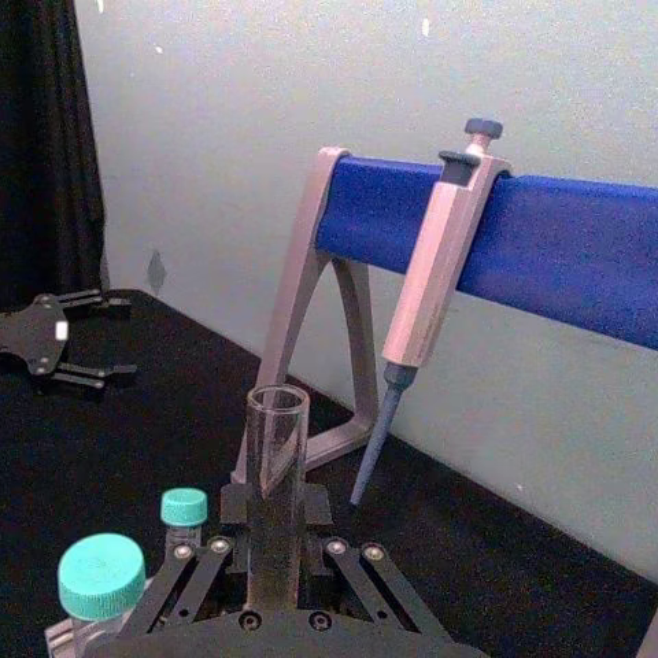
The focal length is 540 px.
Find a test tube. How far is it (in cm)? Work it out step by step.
Location: (269, 565)
Edge pixels: (248, 497), (302, 497)
Size in pixels = 302 - 248 = 54 px
Real size ~ 1.4 cm
Distance = focal length * real size / size in pixels = 540 * 1.4 / 54 = 14.0 cm
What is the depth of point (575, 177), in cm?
35.8
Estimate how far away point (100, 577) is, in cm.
21.3
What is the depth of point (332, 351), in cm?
59.0
